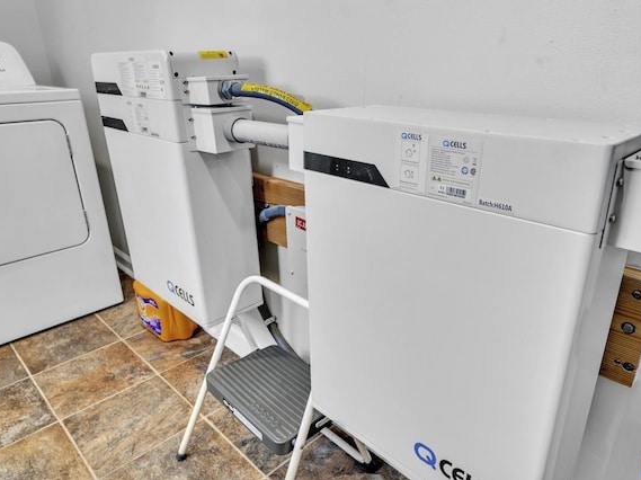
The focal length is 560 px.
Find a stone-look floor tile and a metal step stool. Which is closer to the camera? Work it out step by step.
Stone-look floor tile: pixel (91, 378), depth ≈ 167.2 cm
Metal step stool: pixel (266, 394), depth ≈ 121.8 cm
Comparison: 121.8 < 167.2
Answer: metal step stool
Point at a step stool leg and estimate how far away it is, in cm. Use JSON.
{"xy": [205, 383], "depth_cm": 127.4}
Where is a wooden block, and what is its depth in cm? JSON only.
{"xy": [630, 325], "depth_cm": 86.2}
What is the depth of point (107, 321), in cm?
200.3
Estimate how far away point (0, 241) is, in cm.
175.7
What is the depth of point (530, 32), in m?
0.878
